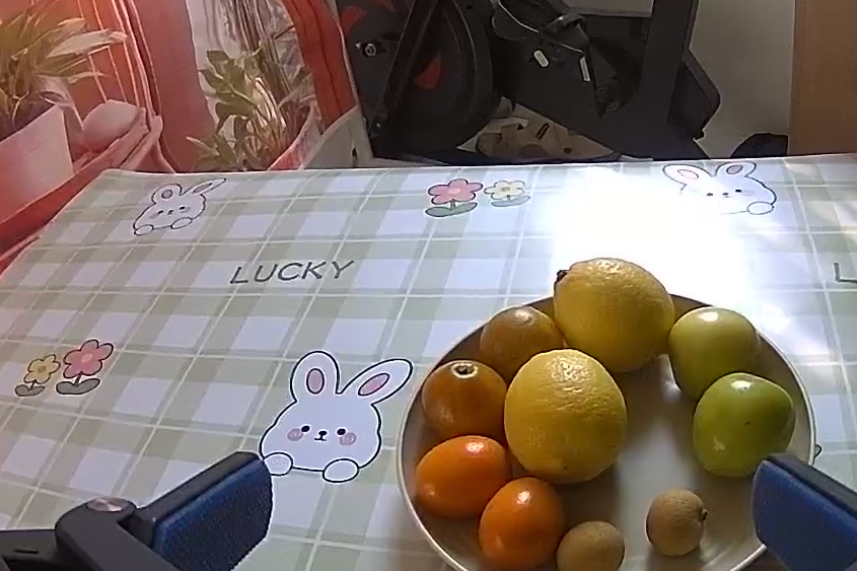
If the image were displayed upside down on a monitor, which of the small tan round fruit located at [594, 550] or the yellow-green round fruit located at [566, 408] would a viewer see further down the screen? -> The yellow-green round fruit
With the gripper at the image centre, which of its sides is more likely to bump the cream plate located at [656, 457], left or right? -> Right
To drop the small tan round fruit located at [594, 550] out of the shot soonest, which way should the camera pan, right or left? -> Left
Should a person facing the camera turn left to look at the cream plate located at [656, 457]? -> Yes
